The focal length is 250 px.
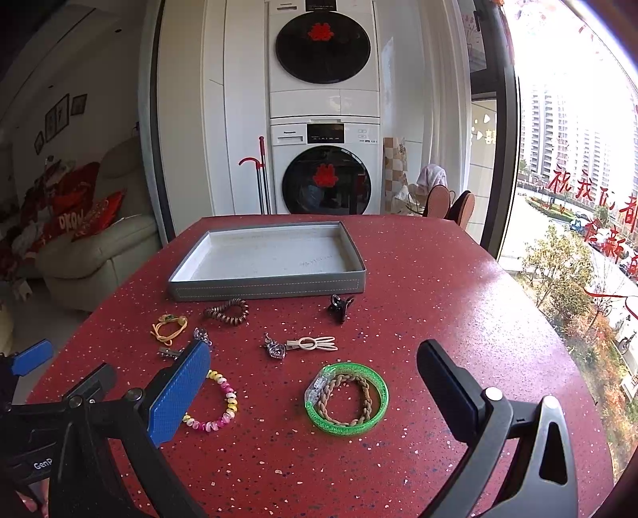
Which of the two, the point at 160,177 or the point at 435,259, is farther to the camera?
the point at 160,177

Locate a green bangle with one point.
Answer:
(346, 399)

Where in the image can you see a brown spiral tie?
(227, 312)

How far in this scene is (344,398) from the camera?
203 mm

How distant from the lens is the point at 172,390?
0.227ft

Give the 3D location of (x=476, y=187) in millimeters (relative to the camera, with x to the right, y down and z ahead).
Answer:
(1074, -553, 1270)

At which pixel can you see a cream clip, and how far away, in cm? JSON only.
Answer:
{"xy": [315, 344], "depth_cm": 25.8}

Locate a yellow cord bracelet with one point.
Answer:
[170, 328]

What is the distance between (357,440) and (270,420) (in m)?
0.076

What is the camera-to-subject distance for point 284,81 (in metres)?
0.997

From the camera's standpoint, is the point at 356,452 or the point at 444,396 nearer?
the point at 444,396

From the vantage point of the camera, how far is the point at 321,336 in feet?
0.908

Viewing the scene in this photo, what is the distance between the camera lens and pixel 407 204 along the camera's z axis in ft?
3.463

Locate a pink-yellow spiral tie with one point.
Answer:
(221, 407)

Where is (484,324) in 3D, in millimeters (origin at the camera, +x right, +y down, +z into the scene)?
(233, 71, 266)

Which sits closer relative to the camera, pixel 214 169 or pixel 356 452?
pixel 356 452

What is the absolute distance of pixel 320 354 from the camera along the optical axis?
25.3 centimetres

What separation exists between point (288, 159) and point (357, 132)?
40.0cm

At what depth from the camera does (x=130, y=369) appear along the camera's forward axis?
0.710 feet

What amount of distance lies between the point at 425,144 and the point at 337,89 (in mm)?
556

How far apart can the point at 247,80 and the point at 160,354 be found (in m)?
1.395

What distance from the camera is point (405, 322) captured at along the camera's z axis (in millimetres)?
287

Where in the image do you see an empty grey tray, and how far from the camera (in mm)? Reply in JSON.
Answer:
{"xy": [267, 289], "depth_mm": 332}
